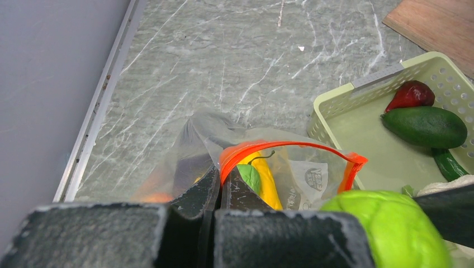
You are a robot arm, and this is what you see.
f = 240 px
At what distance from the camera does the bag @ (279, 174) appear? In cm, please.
29.5 centimetres
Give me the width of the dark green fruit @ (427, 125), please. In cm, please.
5.7 centimetres
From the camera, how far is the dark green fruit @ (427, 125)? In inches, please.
12.9 inches
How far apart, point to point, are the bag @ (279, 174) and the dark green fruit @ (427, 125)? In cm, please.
22.0 centimetres
